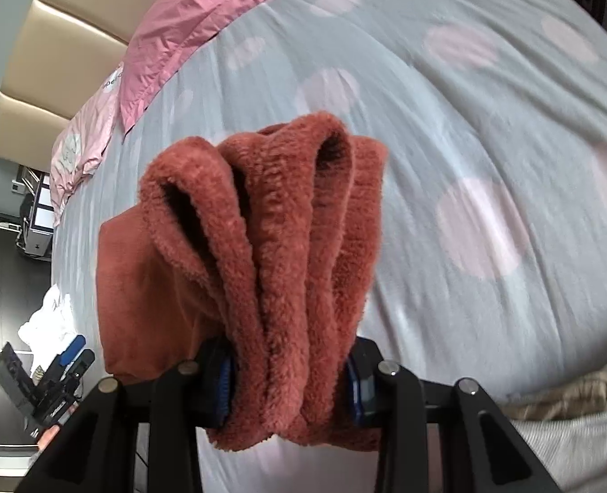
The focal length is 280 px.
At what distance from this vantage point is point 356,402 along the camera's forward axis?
0.07m

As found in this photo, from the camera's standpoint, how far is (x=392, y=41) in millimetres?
218

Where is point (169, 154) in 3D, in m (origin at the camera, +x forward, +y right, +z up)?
(0.066, -0.036, 0.025)

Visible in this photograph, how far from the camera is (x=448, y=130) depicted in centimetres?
18.5

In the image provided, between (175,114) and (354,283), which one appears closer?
(354,283)

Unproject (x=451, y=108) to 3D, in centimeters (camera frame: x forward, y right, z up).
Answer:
(18.5, 12.4, 11.3)

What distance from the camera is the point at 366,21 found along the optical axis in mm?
237

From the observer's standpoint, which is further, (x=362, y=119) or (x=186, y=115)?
(x=186, y=115)

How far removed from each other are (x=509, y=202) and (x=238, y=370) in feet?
0.65

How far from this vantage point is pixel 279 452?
0.21 metres

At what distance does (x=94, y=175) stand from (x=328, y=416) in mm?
873

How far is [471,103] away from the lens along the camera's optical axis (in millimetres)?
176

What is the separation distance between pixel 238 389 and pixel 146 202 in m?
0.06

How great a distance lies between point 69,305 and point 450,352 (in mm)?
925

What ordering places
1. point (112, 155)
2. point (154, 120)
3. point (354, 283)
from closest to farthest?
point (354, 283) < point (154, 120) < point (112, 155)

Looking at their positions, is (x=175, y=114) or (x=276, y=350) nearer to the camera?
(x=276, y=350)

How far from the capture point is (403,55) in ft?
0.69

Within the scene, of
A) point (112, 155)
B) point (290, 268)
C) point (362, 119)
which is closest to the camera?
point (290, 268)

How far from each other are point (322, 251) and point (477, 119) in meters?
0.19

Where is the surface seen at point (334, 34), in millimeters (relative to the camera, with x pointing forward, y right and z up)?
(257, 40, 252)

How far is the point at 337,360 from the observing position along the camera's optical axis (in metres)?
0.08

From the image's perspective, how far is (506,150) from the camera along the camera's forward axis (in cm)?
15.9

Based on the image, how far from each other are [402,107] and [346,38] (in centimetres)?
12.7
